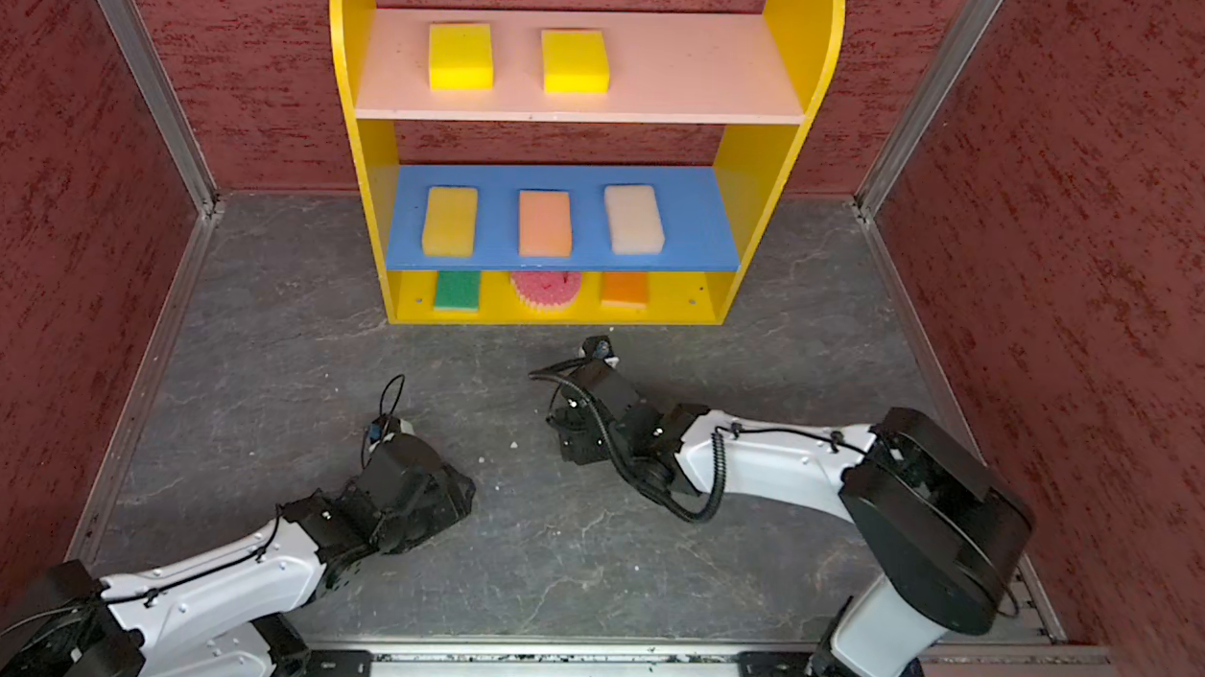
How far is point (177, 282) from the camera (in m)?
1.176
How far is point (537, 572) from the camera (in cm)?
83.7
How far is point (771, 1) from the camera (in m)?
0.866
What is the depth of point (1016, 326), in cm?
92.5
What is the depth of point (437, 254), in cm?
97.5
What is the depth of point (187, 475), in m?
0.912
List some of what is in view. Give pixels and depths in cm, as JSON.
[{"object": "salmon pink sponge", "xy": [545, 216], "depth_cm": 98.3}, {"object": "dark yellow sponge", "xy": [450, 225], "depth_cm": 98.0}, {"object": "green yellow sponge", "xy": [457, 290], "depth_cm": 107.1}, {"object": "pale pink sponge", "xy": [635, 217], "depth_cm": 99.1}]
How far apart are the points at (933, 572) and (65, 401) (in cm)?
94.5
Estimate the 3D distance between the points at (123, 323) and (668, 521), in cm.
81.9
